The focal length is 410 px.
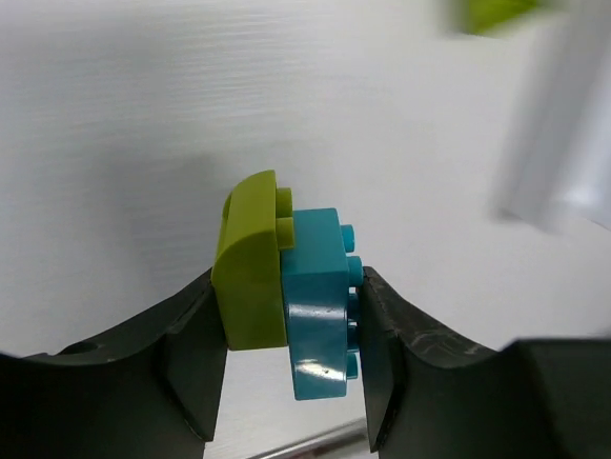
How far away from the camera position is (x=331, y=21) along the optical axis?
15.9 centimetres

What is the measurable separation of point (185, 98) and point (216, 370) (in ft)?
0.324

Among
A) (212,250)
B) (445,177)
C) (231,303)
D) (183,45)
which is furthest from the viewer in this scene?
(445,177)

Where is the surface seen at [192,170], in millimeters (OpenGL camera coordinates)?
(-46, 25, -170)

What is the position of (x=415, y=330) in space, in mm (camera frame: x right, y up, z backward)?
(23, -21, -87)

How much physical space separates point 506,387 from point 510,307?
301 millimetres

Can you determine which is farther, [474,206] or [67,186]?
[474,206]

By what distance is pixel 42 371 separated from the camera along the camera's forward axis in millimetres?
44

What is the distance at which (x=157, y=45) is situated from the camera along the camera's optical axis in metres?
0.143

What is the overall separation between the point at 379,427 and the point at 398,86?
14.3cm

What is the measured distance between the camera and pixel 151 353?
0.238ft

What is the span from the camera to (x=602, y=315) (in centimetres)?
36.6

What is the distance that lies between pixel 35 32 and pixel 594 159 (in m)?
0.293

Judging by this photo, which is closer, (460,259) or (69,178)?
(69,178)

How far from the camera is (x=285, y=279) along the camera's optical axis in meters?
0.116

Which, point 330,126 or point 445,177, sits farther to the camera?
point 445,177

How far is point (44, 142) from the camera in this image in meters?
0.146

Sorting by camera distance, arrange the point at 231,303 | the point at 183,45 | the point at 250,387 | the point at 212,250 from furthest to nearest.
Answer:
the point at 250,387, the point at 212,250, the point at 183,45, the point at 231,303

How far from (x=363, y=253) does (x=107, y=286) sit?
0.419 ft

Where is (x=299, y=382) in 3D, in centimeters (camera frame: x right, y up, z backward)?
(-0.2, -5.2, -14.1)

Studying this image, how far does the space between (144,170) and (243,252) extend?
0.251 ft

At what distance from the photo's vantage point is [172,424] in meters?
0.083

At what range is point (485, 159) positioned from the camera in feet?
0.732
